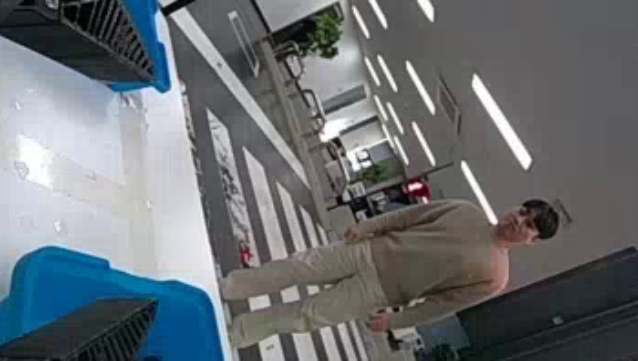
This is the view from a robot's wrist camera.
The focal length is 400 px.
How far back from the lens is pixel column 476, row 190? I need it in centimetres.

It's about 644.3 centimetres away.

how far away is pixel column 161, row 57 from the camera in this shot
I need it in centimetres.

About 61.4 centimetres from the camera.

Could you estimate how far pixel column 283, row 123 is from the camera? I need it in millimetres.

Roughly 6749 millimetres from the viewpoint.

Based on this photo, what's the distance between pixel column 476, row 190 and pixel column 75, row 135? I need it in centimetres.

Straight line: 661.5 centimetres.

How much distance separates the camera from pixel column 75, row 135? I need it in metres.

About 0.452 metres from the camera.

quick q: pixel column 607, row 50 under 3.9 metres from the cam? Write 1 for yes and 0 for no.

1

